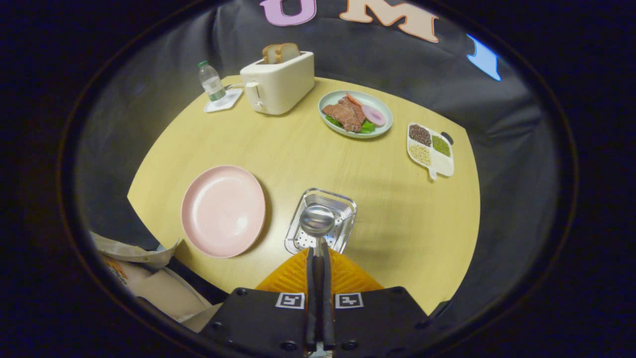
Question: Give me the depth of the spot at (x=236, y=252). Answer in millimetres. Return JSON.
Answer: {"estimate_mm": 247}

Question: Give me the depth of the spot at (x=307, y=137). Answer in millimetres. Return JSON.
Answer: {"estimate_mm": 373}

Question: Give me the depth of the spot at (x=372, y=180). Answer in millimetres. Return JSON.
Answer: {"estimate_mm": 330}

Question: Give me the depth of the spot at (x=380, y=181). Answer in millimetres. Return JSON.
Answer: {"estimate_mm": 329}

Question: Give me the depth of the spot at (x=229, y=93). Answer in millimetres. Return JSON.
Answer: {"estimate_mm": 462}

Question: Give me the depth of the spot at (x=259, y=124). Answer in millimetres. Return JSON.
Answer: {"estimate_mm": 393}

